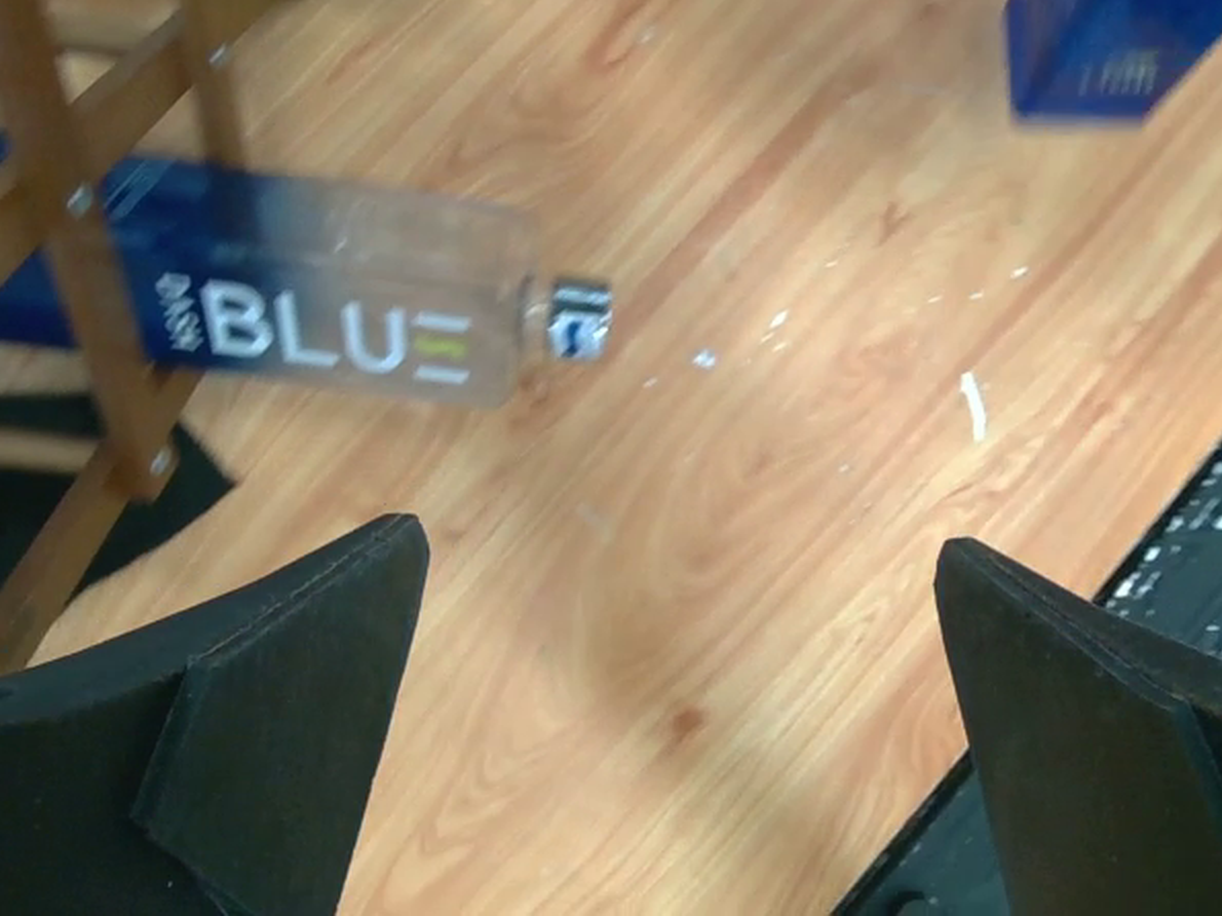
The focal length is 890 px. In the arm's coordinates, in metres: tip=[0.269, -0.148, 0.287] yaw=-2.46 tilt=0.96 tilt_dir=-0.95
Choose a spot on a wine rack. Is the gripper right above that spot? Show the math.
Wine rack: at (62, 239)
Where the gripper would land: (631, 516)
Gap right in the image ≈ -0.167 m
Gap up in the image ≈ 0.076 m
Image right, in the arm's axes = (cos(yaw), sin(yaw)) = (cos(-2.46), sin(-2.46)) = (-0.777, -0.630)
Image up, in the arm's axes = (-sin(yaw), cos(yaw)) = (0.630, -0.777)
Move = gap right × image right + gap up × image up = -0.167 × (-0.777, -0.630) + 0.076 × (0.630, -0.777) = (0.178, 0.046) m
Target = tip + move = (0.269, -0.148) + (0.178, 0.046) = (0.447, -0.102) m
Distance to move = √(0.178² + 0.046²) = 0.184 m
Lined up (within 0.02 m)? 0.184 ≥ 0.02, so no
